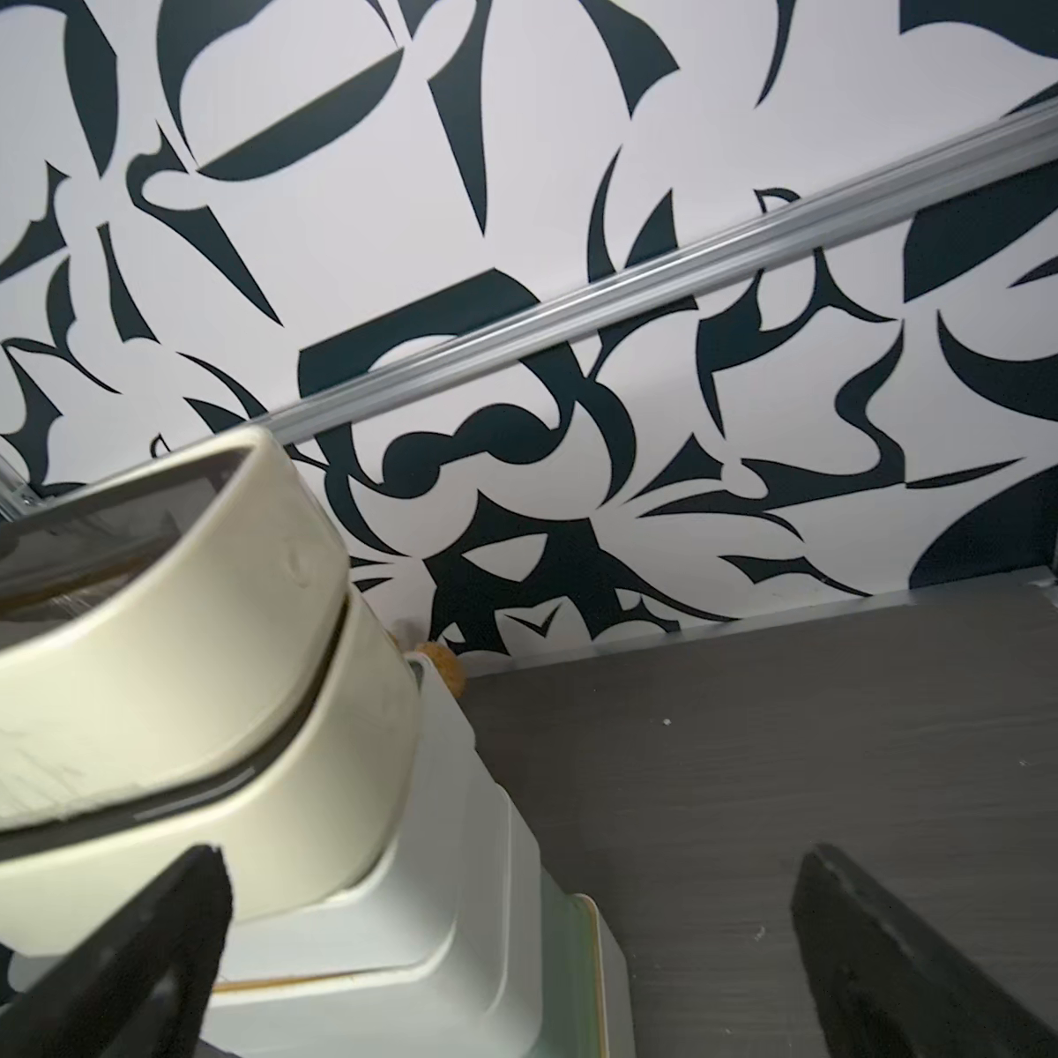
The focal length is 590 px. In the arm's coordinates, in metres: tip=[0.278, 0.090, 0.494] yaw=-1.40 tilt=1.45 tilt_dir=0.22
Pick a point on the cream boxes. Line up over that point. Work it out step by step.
Cream boxes: at (72, 715)
Going straight down, the gripper lands: below the image
Error right in the image ≈ -0.138 m
Error up in the image ≈ 0.064 m
Image right, in the arm's axes = (cos(yaw), sin(yaw)) = (cos(-1.40), sin(-1.40)) = (0.170, -0.985)
Image up, in the arm's axes = (-sin(yaw), cos(yaw)) = (0.985, 0.170)
Move = error right × image right + error up × image up = -0.138 × (0.170, -0.985) + 0.064 × (0.985, 0.170) = (0.040, 0.147) m
Target = tip + move = (0.278, 0.090) + (0.040, 0.147) = (0.318, 0.237) m
Distance to move = √(0.040² + 0.147²) = 0.152 m
Already lined up (within 0.02 m)? 0.152 ≥ 0.02, so no
